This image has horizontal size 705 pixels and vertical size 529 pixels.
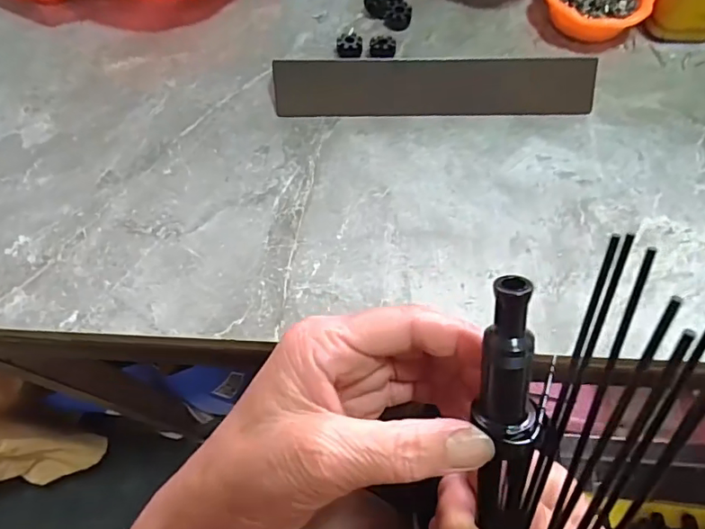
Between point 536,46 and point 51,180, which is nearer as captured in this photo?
point 51,180

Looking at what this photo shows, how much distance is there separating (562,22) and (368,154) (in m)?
0.18

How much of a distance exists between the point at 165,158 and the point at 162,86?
0.211 ft

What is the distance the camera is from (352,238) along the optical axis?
12.70 inches

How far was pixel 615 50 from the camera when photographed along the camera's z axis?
0.39 meters

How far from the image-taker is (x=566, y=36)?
39.2cm

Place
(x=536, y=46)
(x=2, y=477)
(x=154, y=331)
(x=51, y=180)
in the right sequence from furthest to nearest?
(x=2, y=477)
(x=536, y=46)
(x=51, y=180)
(x=154, y=331)

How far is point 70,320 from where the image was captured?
0.989ft

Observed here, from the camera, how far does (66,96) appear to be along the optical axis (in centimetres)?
37.5

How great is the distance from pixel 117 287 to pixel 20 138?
143 millimetres

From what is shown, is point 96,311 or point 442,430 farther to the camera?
point 96,311

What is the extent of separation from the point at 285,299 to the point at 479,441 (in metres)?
0.15

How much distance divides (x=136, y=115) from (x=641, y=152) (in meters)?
0.35

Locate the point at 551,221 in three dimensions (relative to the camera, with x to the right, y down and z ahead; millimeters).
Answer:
(125, -27, 326)

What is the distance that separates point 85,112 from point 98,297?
0.475 feet

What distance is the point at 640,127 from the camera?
0.36 metres

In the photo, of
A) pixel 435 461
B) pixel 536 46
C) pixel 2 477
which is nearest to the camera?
pixel 435 461

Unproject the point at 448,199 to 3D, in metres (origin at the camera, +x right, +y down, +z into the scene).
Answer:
(0.061, -0.042, 0.334)

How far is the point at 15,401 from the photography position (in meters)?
0.76

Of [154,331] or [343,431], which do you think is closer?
[343,431]

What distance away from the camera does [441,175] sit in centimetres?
34.1

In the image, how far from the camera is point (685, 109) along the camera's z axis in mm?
365

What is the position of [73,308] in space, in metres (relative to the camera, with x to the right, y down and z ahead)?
(-0.164, 0.026, 0.306)
